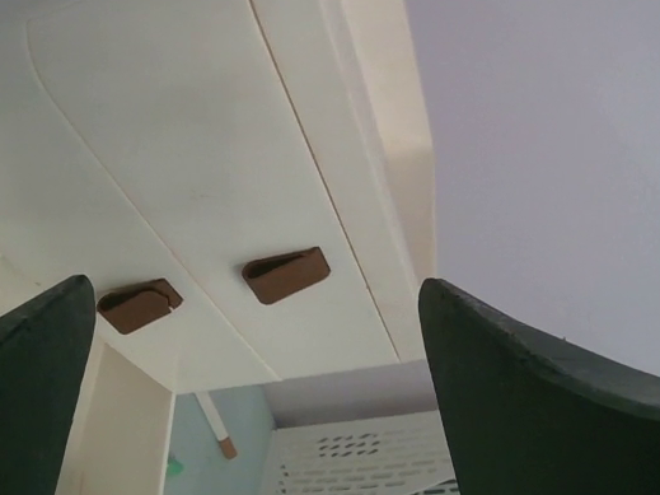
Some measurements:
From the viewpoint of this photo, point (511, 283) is 62.6 centimeters away.
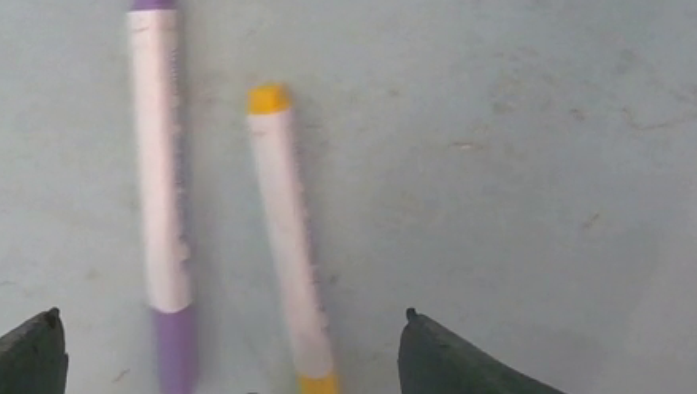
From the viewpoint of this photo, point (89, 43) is 18.4 centimeters away.
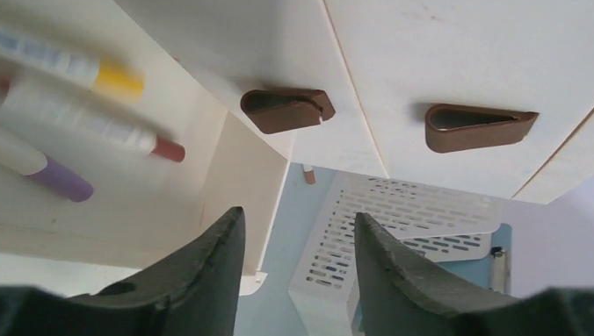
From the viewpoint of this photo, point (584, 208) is 57.3 centimeters away.
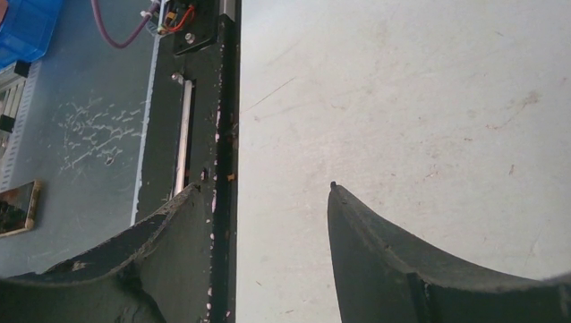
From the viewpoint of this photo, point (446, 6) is 34.6 centimeters away.
